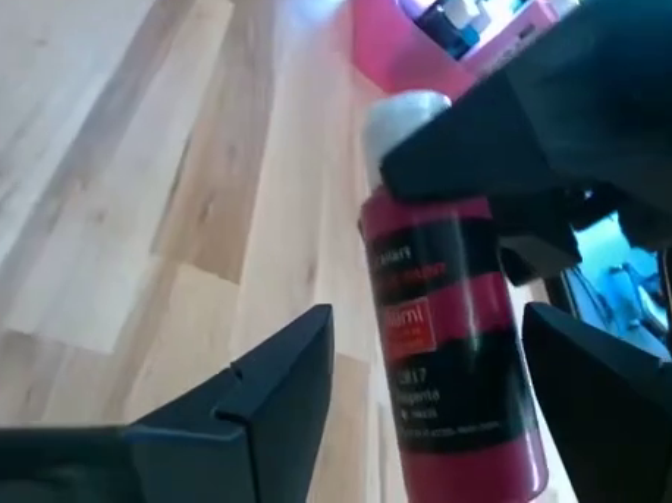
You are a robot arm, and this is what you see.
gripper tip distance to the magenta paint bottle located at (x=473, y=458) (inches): 1.2
